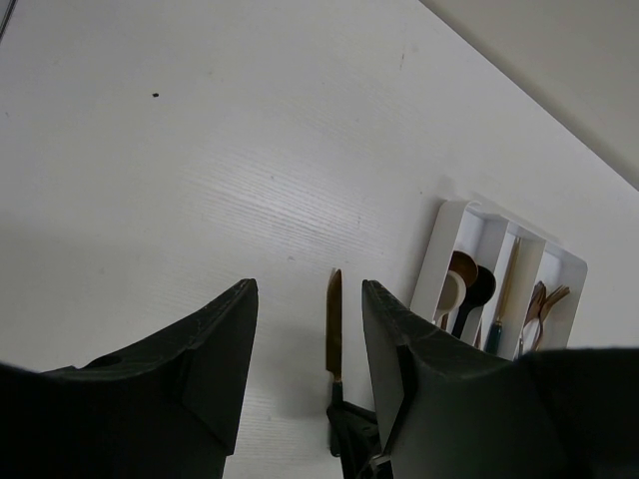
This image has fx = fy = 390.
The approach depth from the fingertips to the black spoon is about fifteen centimetres.
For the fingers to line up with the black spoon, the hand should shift eighteen centimetres right.
